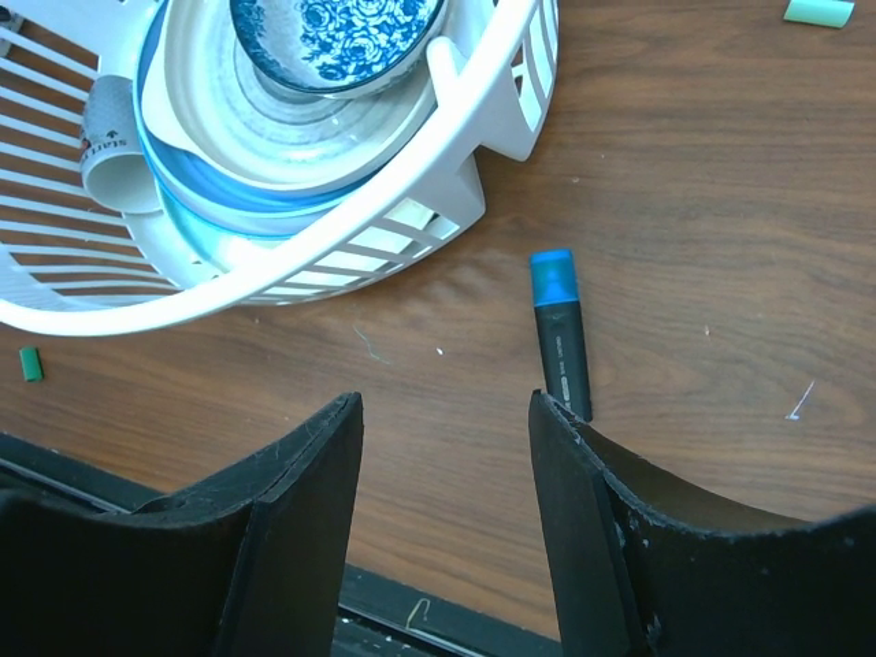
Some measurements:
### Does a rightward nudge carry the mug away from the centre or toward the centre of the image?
toward the centre

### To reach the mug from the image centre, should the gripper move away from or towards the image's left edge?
towards

